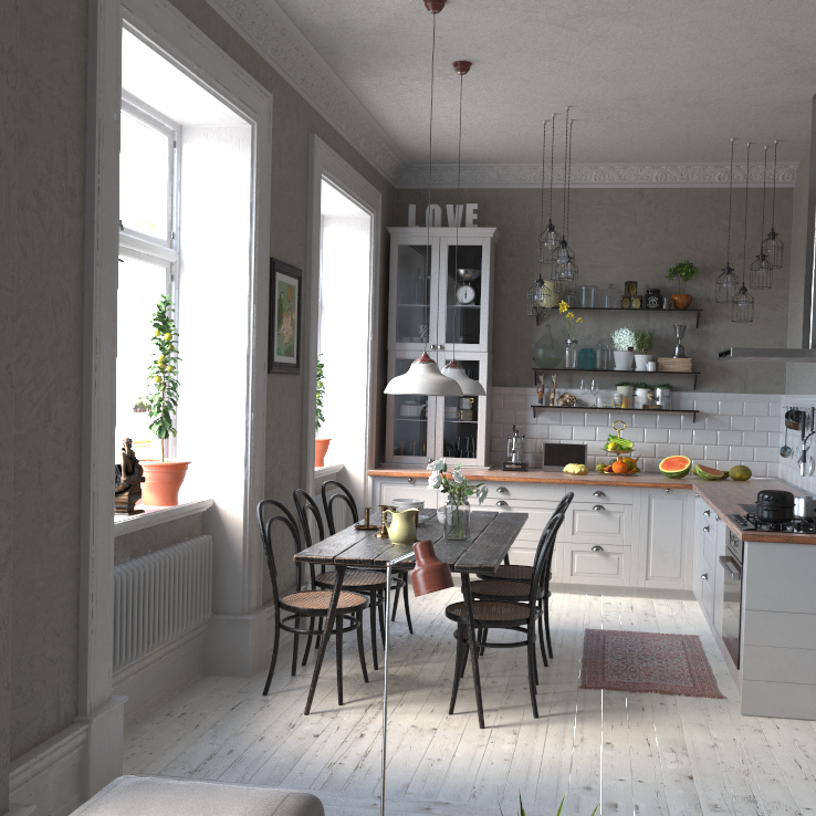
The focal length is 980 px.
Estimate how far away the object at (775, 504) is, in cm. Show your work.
Endpoints: (756, 505), (794, 505)
Real size ≈ 18.3 cm
Size in the image = 794 - 756 = 38 px
Depth = focal length × real size / size in the image = 980 × 18.3 / 38 = 471.9 cm
